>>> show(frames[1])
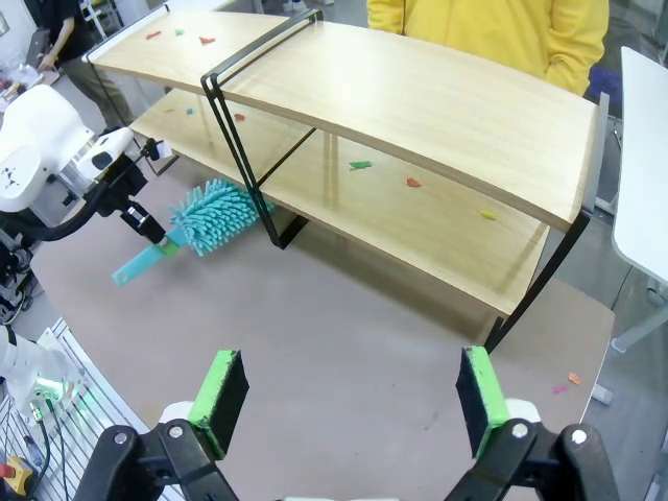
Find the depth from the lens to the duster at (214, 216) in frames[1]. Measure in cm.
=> 54.2 cm
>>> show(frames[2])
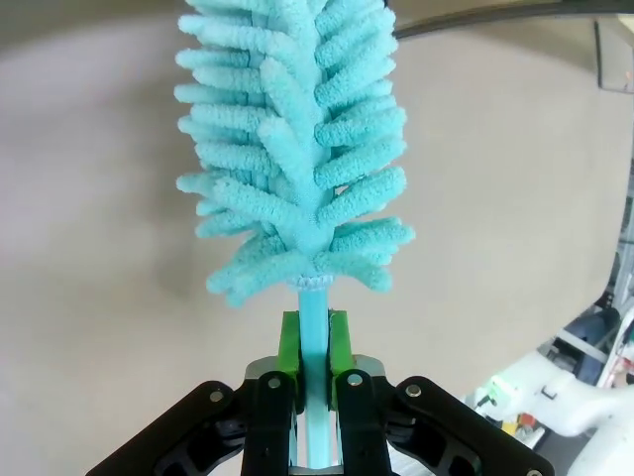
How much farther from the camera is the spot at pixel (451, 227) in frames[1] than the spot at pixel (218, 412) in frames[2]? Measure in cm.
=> 35.4 cm
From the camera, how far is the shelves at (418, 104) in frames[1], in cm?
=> 31.1 cm
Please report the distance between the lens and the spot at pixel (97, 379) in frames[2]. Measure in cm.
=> 20.3 cm
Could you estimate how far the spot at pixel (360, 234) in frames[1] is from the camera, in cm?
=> 45.4 cm
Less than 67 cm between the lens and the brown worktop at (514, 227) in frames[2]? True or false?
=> true
